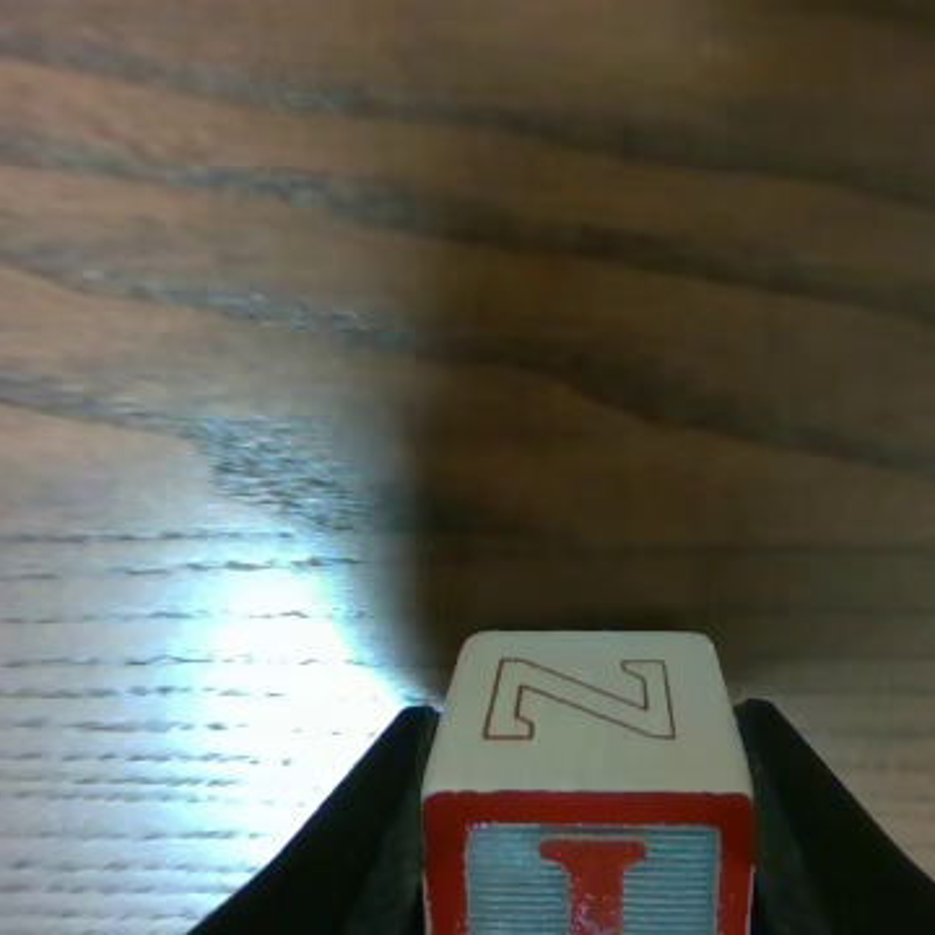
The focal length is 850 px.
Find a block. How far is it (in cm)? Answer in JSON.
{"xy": [590, 803], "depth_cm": 7.3}
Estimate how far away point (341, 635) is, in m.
0.104
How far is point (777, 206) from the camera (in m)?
0.094
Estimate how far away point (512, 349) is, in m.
0.097
